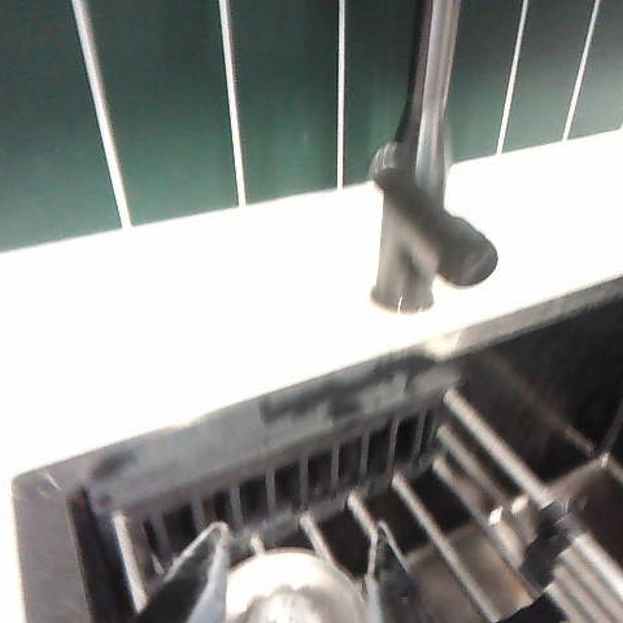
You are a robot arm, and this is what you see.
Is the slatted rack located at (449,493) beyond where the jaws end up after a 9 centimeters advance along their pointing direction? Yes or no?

Yes.

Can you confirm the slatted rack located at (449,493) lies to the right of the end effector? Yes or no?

Yes.

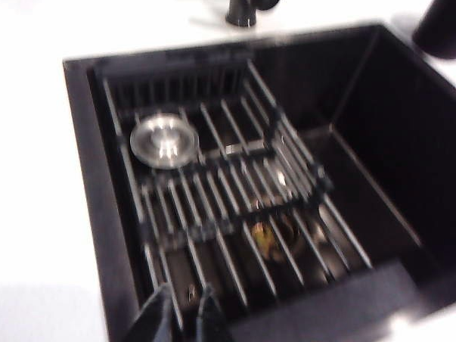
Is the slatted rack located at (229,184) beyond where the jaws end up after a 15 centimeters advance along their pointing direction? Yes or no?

Yes.

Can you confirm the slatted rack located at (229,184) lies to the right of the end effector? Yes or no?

Yes.

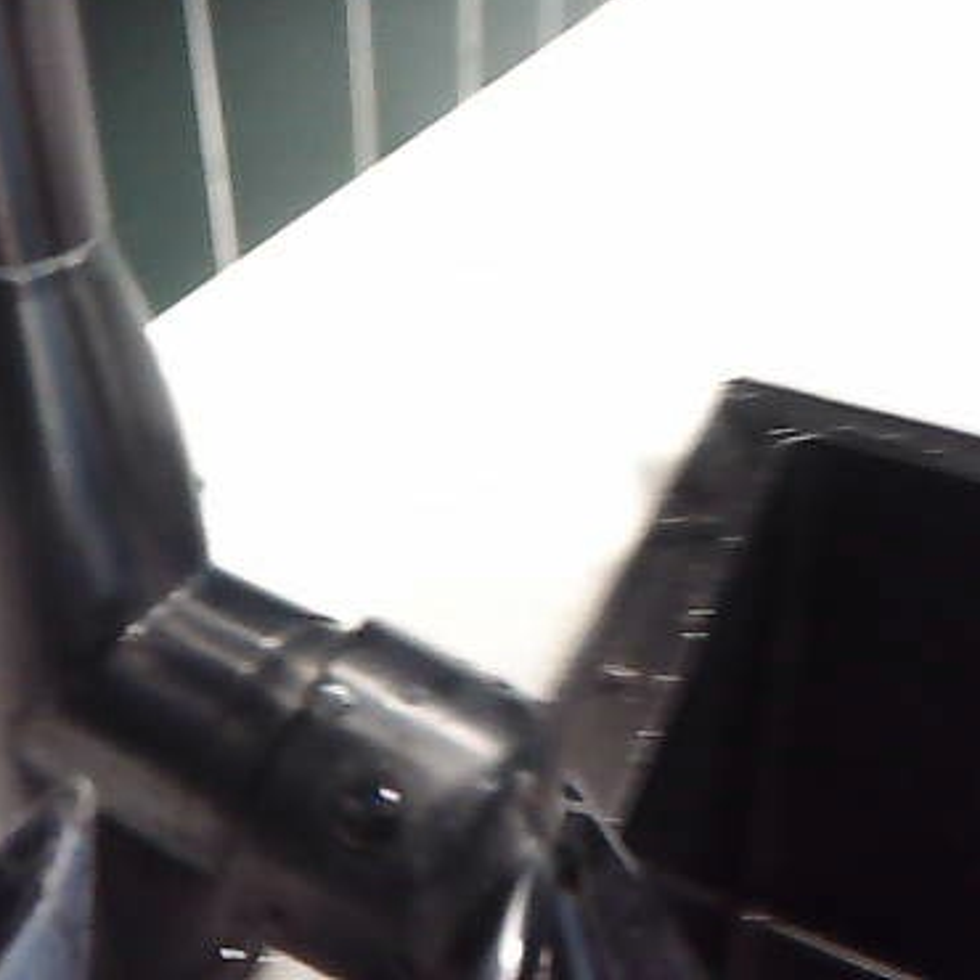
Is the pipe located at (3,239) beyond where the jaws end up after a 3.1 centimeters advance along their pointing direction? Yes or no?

Yes.

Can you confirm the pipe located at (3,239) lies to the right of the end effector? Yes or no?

No.

